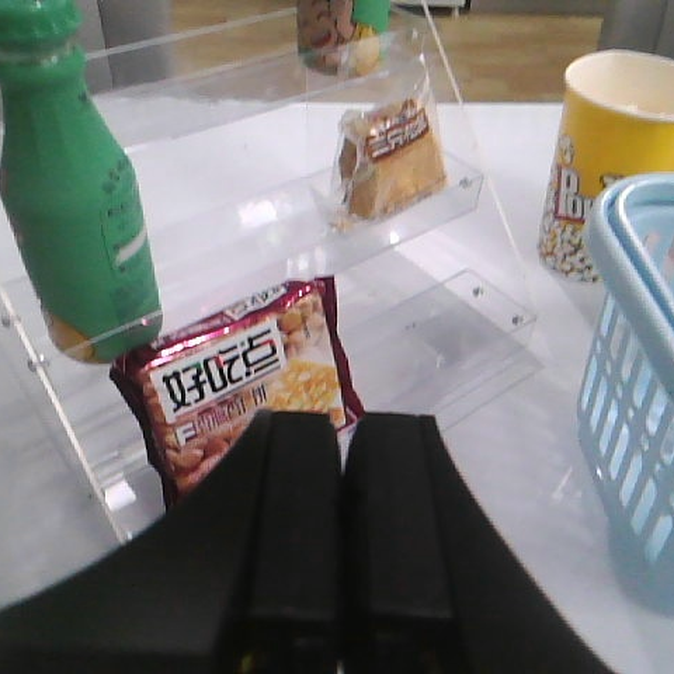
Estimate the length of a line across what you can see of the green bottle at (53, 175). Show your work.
Real size ≈ 6.1 cm
Endpoints: (0, 194), (123, 152)
Size in the image = √((123 − 0)² + (194 − 152)²) = 130 px
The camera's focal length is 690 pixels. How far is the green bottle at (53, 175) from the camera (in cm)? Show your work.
Depth = focal length × real size ÷ size in the image = 690 × 6.1 ÷ 130 = 32.4 cm
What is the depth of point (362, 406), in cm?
48.8
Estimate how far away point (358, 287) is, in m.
0.614
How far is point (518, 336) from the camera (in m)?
0.572
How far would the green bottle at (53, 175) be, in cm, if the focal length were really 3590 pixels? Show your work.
Depth = focal length × real size ÷ size in the image = 3590 × 6.1 ÷ 130 = 168.5 cm
